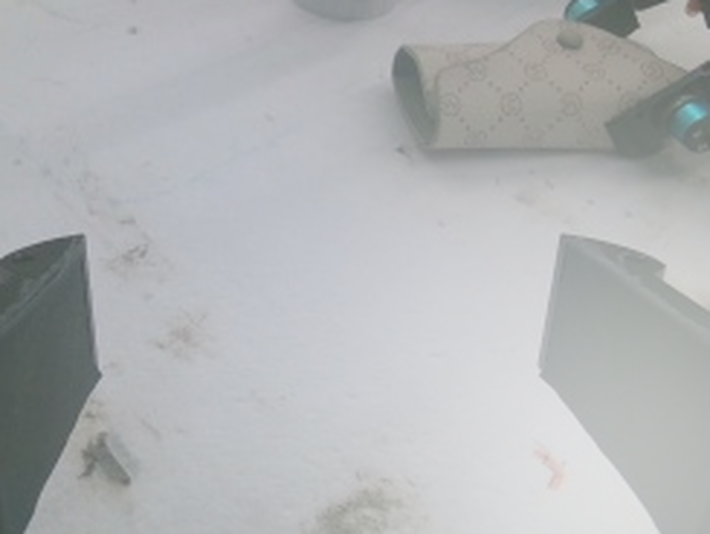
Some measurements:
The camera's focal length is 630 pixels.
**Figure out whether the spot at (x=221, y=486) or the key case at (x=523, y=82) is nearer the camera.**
the spot at (x=221, y=486)

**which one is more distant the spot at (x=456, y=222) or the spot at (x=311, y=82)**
the spot at (x=311, y=82)

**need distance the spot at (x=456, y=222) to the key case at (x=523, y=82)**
6.5 cm

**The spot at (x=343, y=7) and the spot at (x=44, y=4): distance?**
16.0 cm

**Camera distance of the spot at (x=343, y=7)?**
33.9 cm

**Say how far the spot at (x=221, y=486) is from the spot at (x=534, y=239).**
14.4 cm

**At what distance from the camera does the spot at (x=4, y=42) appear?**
28.6 cm

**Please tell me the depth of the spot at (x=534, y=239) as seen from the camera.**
23.8 cm

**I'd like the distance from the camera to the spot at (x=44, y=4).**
31.6 cm

